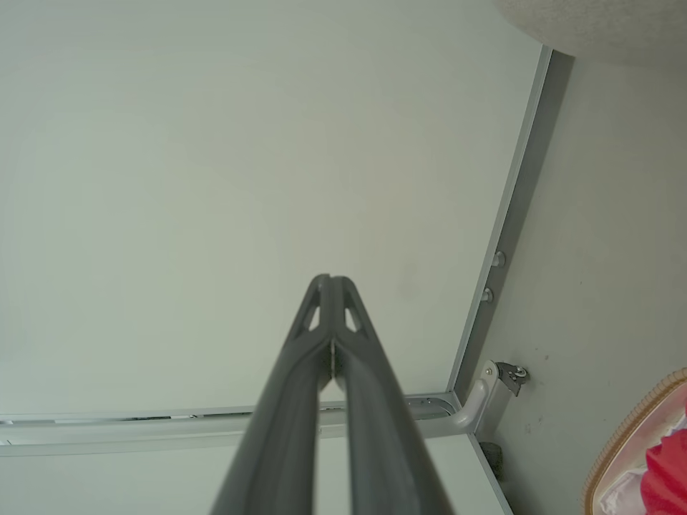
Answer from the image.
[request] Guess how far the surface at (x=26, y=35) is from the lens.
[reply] Maybe 44.9 centimeters.
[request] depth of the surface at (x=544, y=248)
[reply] 70.2 centimeters.
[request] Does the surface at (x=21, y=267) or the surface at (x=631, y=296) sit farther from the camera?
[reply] That would be the surface at (x=21, y=267).
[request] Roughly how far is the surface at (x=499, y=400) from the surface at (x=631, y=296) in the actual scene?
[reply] 43.4 centimeters or so.
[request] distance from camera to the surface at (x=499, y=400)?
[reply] Approximately 85.1 centimeters.
